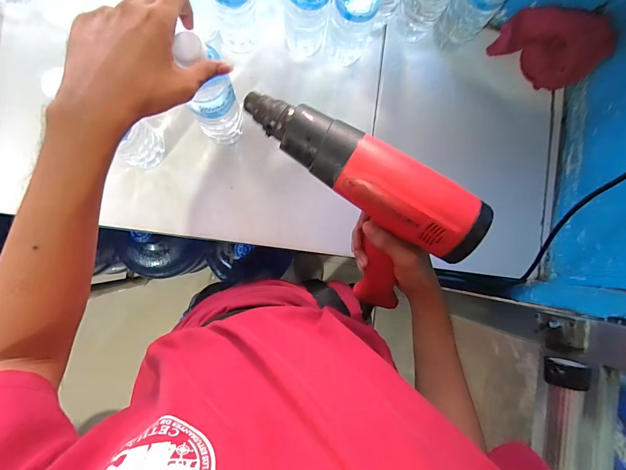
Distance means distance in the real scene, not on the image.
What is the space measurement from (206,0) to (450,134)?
16.63 inches

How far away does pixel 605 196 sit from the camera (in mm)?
479

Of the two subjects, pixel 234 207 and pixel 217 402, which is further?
pixel 234 207

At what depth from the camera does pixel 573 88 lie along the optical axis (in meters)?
0.575

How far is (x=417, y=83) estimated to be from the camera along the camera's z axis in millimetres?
569

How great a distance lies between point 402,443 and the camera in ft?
0.747

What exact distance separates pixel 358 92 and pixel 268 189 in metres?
0.209

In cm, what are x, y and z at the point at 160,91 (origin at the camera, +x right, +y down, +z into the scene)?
(-12.4, -11.6, 28.5)

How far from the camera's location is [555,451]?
0.380m

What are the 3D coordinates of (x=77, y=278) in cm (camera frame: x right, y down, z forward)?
(-20.0, 3.7, 29.2)

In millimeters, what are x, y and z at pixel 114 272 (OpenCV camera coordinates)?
(-634, 119, 1101)

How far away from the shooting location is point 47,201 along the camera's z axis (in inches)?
10.19

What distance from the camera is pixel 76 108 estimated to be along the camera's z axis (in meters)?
0.251

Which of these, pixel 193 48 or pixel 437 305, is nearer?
pixel 193 48

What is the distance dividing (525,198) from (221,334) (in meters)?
0.527

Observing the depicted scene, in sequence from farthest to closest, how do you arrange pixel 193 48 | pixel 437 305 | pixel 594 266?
pixel 594 266 → pixel 437 305 → pixel 193 48

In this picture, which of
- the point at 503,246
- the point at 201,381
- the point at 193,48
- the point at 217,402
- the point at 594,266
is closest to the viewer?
the point at 217,402

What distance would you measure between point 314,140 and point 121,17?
0.594 feet

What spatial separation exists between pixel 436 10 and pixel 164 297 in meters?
1.548

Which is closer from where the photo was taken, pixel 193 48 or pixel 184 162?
pixel 193 48

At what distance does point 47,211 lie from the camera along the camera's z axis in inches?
10.24

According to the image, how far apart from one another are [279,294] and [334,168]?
0.637 ft

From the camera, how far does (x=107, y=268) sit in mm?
1061
